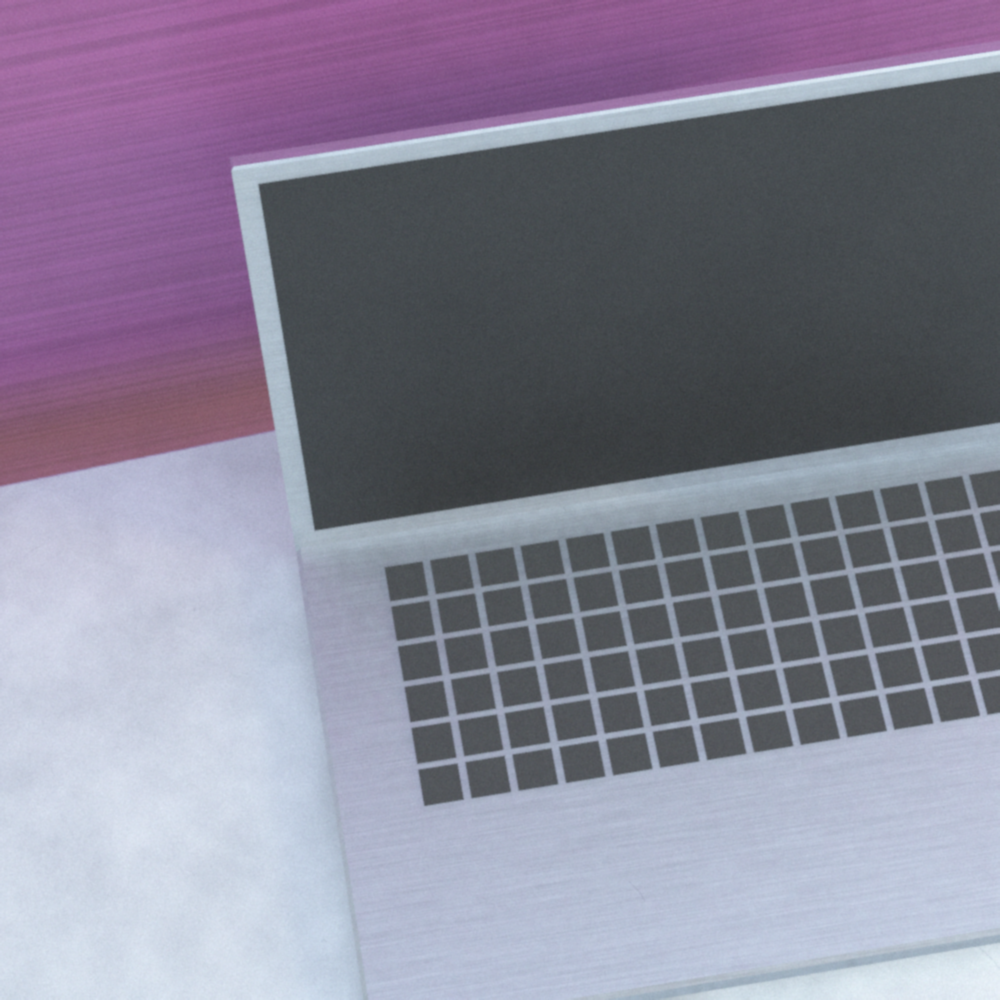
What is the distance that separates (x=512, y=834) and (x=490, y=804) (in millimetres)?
16

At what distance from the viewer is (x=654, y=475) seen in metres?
1.370

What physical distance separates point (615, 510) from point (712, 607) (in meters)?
0.062

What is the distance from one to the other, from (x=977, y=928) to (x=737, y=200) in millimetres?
296

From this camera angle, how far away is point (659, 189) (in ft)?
4.143

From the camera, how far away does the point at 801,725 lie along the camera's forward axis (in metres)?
1.316

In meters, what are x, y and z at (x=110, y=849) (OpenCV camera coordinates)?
(-0.155, 0.139, 1.313)

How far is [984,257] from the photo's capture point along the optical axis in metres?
1.312

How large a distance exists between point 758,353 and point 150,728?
290 mm

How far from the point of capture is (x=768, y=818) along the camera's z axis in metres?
1.296

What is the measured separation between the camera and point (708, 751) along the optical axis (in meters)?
1.312

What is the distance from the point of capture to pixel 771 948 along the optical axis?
49.90 inches

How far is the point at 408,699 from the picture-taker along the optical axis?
4.361 ft

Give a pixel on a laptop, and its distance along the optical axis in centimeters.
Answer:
(651, 526), 136.9 centimeters

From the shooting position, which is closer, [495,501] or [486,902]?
[486,902]

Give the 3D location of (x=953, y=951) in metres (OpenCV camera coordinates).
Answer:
(0.176, 0.175, 1.277)

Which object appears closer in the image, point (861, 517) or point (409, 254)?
point (409, 254)
